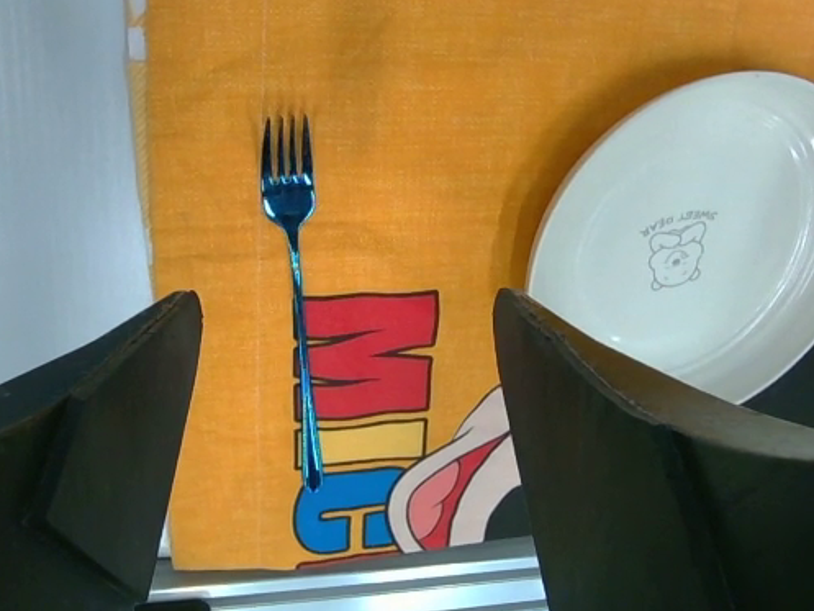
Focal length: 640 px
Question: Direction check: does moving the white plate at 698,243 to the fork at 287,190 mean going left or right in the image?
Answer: left

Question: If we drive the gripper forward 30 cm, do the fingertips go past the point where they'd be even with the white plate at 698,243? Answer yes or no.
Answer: yes

